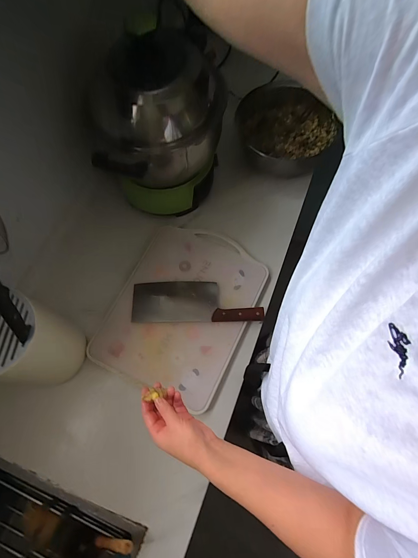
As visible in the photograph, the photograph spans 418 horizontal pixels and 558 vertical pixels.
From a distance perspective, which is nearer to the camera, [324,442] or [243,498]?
[324,442]

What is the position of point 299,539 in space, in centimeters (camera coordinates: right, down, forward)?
(10.9, 31.7, 26.6)

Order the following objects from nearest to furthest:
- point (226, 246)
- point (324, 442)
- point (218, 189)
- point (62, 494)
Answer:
point (324, 442), point (62, 494), point (226, 246), point (218, 189)

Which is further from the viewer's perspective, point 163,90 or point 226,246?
point 226,246

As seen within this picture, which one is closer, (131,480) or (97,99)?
(131,480)

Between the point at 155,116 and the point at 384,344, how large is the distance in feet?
1.819

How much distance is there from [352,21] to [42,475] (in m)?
0.797

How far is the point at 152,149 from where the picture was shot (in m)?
0.559

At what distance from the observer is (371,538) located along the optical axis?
21.8 centimetres

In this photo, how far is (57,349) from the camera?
0.540 meters

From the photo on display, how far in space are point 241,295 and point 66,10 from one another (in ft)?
1.950

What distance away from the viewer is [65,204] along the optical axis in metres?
0.810

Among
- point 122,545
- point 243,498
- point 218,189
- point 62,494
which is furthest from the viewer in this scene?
point 218,189

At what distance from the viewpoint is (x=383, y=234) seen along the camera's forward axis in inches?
8.84

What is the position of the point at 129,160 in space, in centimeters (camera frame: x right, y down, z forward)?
(-16.2, -22.0, 54.7)

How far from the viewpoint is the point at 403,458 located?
167mm

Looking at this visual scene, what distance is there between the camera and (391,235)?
0.731 feet

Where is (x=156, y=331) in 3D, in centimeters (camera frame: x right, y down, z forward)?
(-12.8, 13.4, 59.1)

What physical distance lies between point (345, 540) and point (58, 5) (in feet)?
2.834

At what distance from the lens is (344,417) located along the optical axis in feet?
0.687

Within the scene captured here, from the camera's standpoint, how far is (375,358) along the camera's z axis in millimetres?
206

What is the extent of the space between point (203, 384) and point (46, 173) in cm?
70.0

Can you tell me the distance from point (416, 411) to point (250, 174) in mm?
796
